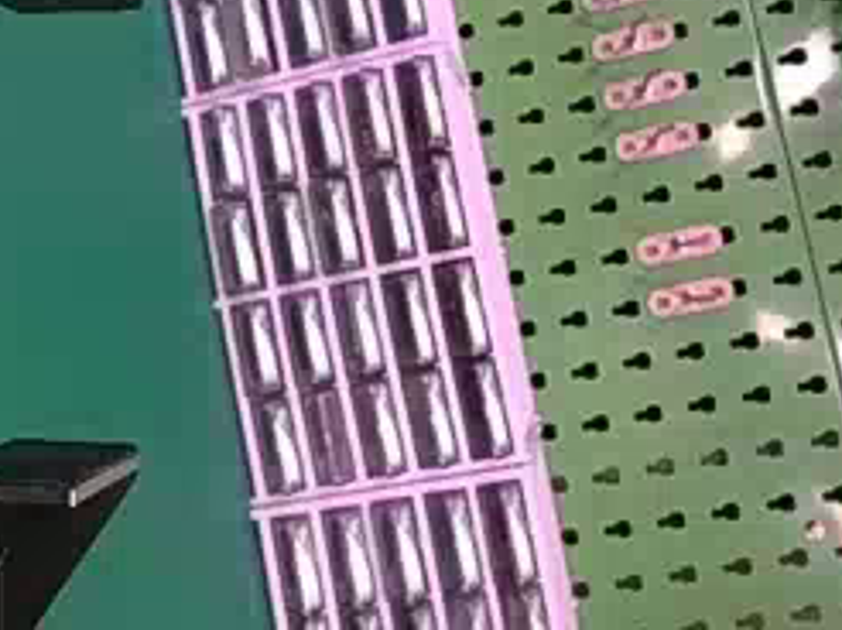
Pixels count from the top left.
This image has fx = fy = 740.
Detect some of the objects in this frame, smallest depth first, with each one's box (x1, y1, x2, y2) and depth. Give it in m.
- pink pegboard hook: [650, 277, 736, 318], 0.686 m
- pink pegboard hook: [637, 226, 726, 267], 0.691 m
- pink pegboard hook: [616, 123, 702, 164], 0.701 m
- pink pegboard hook: [606, 72, 691, 110], 0.704 m
- pink pegboard hook: [592, 21, 681, 62], 0.709 m

